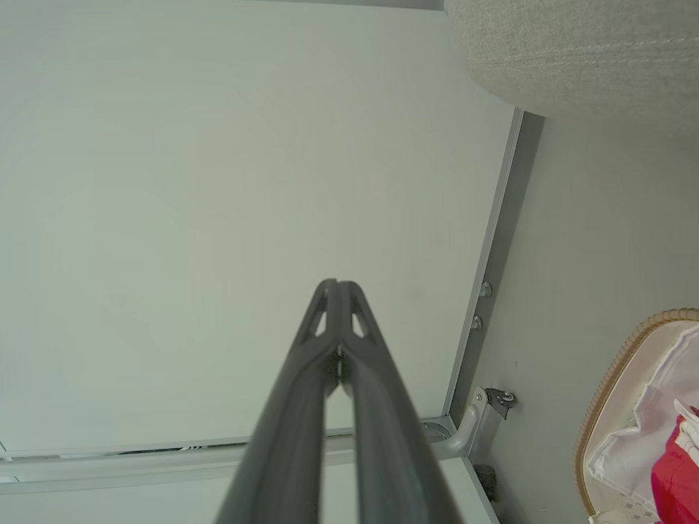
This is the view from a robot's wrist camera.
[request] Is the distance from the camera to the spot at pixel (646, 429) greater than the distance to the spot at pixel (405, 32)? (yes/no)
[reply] no
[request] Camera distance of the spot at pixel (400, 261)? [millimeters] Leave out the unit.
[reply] 775
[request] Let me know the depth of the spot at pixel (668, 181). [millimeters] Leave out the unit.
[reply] 504
